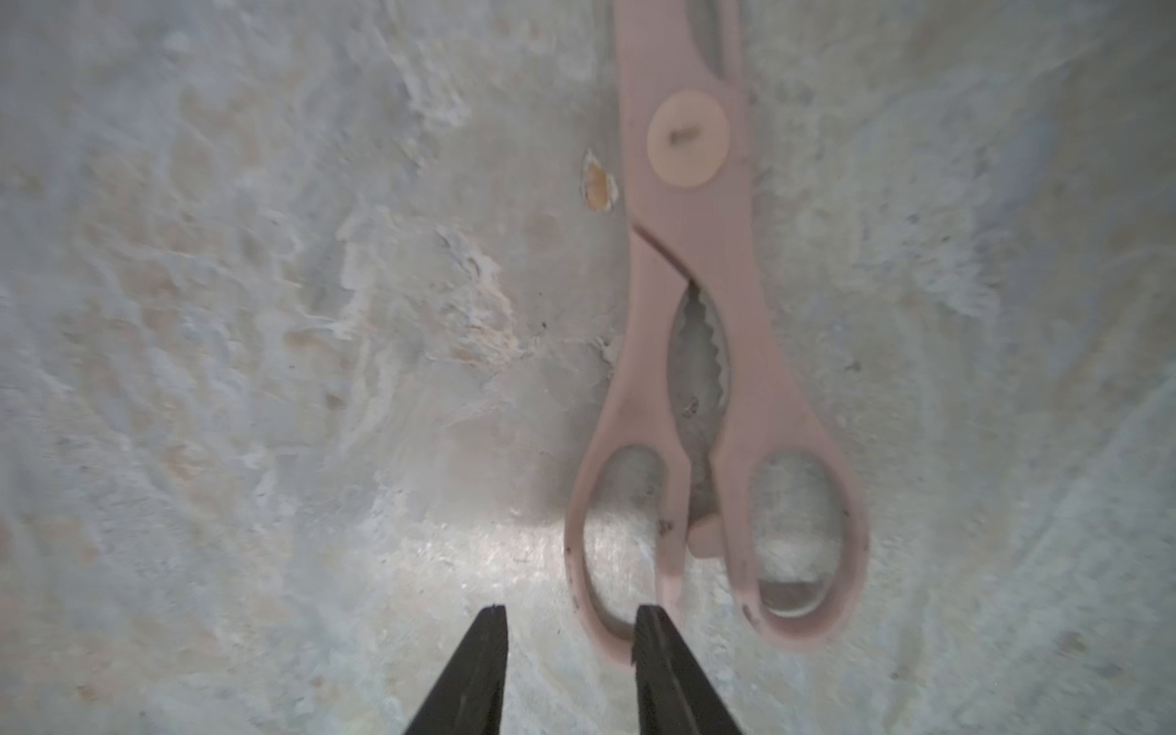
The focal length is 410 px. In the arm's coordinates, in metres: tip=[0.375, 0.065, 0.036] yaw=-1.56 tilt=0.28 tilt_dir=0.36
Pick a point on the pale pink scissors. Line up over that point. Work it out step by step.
Pale pink scissors: at (683, 216)
Where the gripper would land: (583, 567)
Error right in the image ~ 0.022 m
Error up in the image ~ 0.084 m
Image right, in the arm's axes = (cos(yaw), sin(yaw)) = (cos(-1.56), sin(-1.56)) = (0.011, -1.000)
Image up, in the arm's axes = (-sin(yaw), cos(yaw)) = (1.000, 0.011)
Move = error right * image right + error up * image up = 0.022 * (0.011, -1.000) + 0.084 * (1.000, 0.011) = (0.084, -0.021) m
Goal = tip + move = (0.375, 0.065) + (0.084, -0.021) = (0.459, 0.044) m
Distance to move = sqrt(0.084**2 + (-0.021)**2) = 0.087 m
Lined up to begin with (within 0.02 m)? 0.087 >= 0.02, so no
